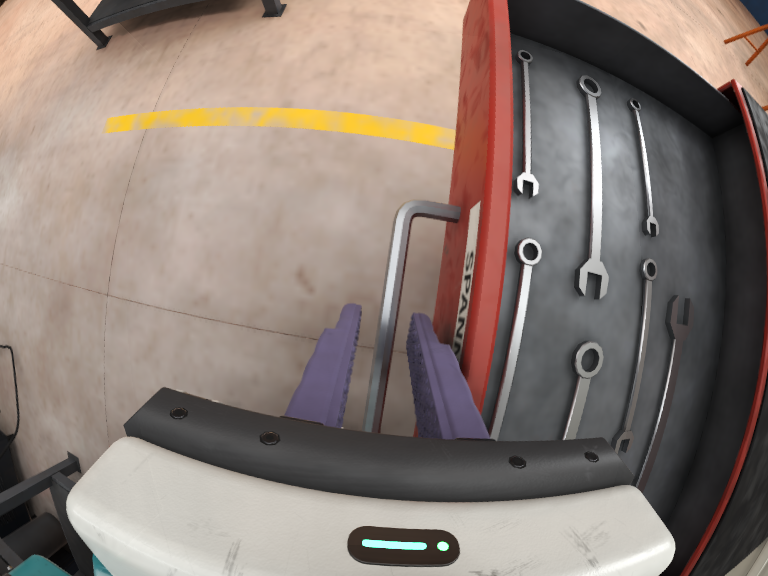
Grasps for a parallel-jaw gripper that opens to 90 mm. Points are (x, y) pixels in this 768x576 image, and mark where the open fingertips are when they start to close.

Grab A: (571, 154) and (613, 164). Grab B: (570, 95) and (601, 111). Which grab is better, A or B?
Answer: A

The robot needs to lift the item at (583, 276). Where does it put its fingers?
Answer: [[581, 165], [604, 178]]

